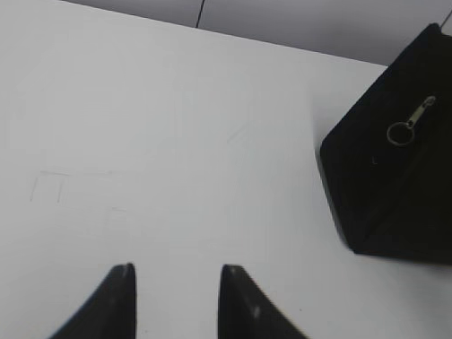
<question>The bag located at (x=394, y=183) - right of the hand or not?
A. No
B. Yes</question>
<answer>B</answer>
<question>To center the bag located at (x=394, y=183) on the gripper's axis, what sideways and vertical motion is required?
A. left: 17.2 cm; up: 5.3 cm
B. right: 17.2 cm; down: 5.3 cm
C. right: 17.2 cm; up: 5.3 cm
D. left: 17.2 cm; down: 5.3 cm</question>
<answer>B</answer>
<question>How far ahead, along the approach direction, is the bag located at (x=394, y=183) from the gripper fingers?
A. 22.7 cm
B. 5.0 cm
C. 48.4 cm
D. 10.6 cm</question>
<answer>A</answer>
